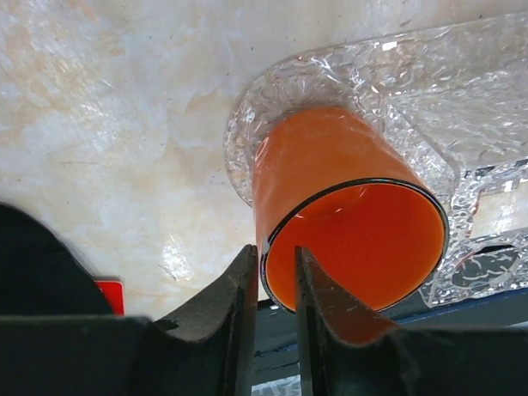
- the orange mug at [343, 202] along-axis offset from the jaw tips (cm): 8
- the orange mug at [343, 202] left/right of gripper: right
